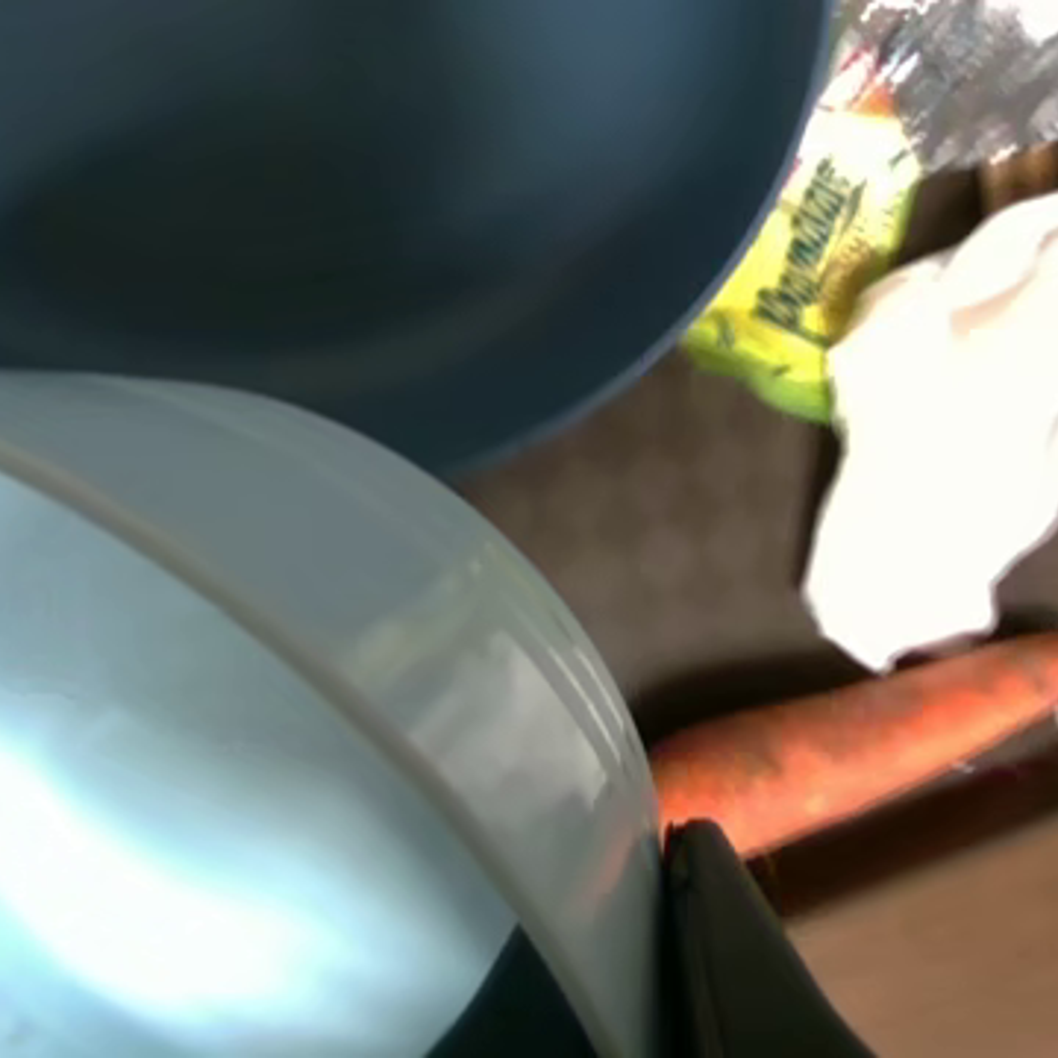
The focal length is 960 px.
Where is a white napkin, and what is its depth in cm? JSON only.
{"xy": [983, 354], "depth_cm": 21.3}
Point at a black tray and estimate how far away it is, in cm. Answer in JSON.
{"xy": [656, 509], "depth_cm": 21.5}
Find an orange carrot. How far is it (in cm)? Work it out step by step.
Position in the image: (800, 762)
Endpoints: (867, 684), (897, 794)
Apparent size = √((897 − 867)² + (794 − 684)²) = 114 px
True size ≈ 2.5 cm
Depth = focal length × true size ÷ apparent size = 960 × 2.5 ÷ 114 = 21.1 cm
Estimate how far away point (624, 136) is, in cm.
18.9
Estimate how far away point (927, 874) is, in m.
0.248
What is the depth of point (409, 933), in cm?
12.5
